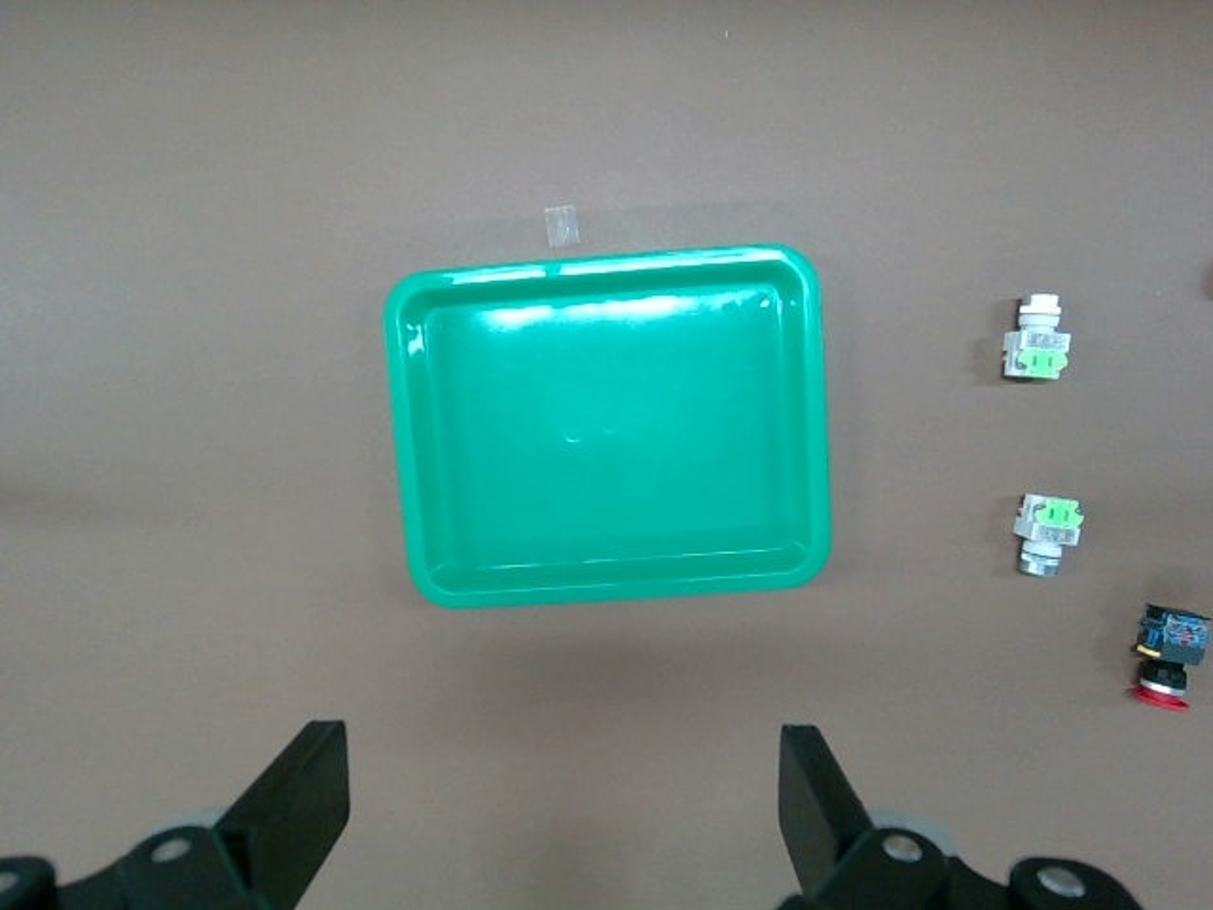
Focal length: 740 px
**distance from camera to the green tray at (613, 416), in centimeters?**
59.0 cm

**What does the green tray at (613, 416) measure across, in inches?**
13.0 in

